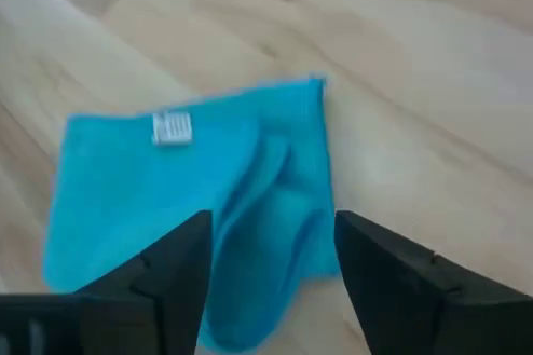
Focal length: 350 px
| width across the small white label | 2.0cm |
| direct distance the towel at (233, 161)–the small white label at (171, 122) | 4.2cm |
| lens-to-small white label distance | 18.0cm |
